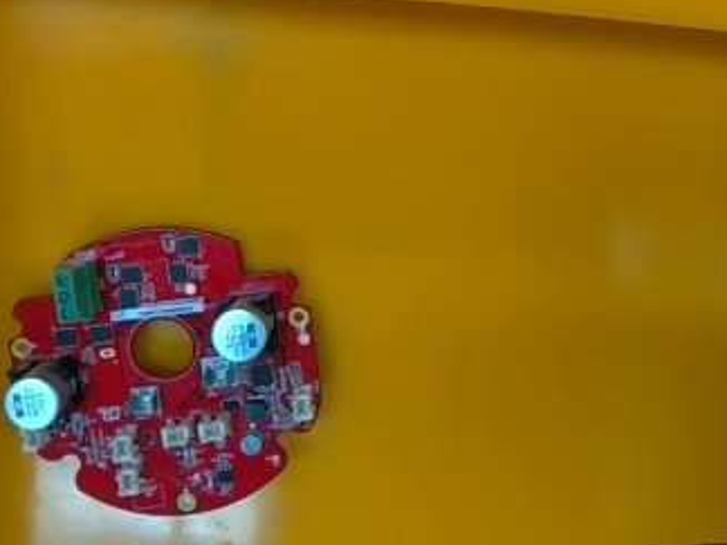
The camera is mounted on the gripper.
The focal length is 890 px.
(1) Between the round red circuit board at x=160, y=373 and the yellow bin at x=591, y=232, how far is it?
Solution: Best guess: 5.5 inches.
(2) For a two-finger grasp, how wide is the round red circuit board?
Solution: Somewhere near 3.5 inches.
